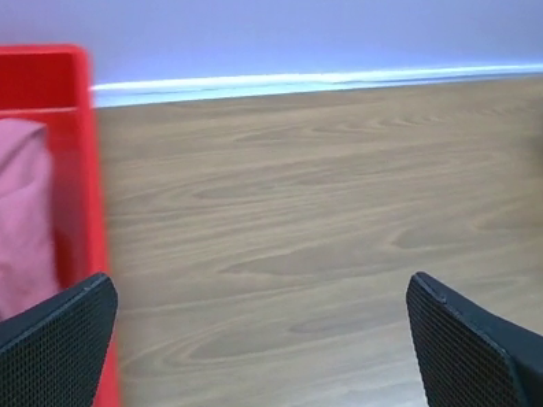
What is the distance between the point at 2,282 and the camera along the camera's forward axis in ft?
1.218

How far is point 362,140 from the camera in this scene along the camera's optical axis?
65.9 cm

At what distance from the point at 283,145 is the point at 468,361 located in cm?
53.9

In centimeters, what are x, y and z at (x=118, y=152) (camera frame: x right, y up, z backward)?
(-16.6, 5.5, -58.6)

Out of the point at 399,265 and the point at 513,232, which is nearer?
the point at 399,265

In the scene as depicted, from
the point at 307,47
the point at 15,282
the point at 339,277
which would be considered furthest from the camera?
the point at 307,47

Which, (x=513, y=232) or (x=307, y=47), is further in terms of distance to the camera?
(x=307, y=47)

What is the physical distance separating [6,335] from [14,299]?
1.026 feet

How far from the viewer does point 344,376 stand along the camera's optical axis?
1.576 feet

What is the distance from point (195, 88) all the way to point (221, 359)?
343mm

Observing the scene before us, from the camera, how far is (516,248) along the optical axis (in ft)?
1.968

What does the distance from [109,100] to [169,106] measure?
0.069 meters

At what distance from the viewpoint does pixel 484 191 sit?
64.3cm

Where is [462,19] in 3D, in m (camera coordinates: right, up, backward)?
(0.254, 0.244, -0.712)

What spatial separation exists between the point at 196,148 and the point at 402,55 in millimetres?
327

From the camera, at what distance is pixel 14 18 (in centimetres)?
55.2

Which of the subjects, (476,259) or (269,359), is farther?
(476,259)

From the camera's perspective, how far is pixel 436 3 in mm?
676

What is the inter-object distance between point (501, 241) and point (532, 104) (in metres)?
0.267

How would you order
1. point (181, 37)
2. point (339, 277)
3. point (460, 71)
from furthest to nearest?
point (460, 71) > point (181, 37) > point (339, 277)

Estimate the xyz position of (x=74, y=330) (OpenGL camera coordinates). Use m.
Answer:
(-0.045, -0.029, -0.122)

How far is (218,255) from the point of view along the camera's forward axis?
0.532m

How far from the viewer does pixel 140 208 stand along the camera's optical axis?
0.549 metres
